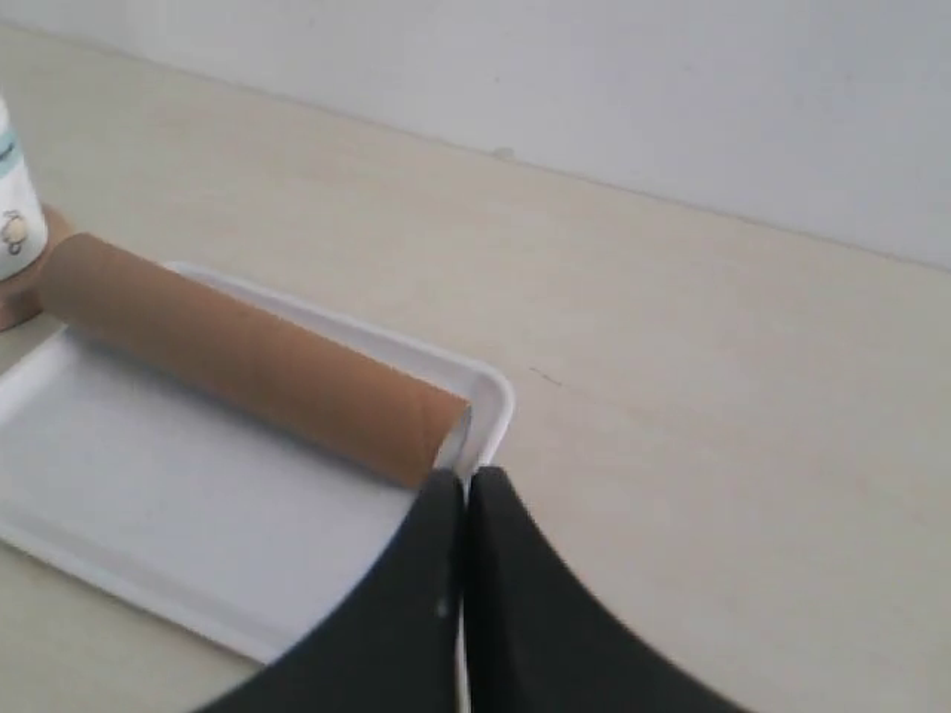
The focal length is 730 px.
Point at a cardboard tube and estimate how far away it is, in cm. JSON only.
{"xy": [384, 419], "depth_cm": 35.5}
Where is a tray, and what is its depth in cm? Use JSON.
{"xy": [210, 519], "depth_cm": 35.8}
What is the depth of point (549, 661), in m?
0.067
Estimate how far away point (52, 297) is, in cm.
40.6
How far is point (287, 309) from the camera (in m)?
0.467
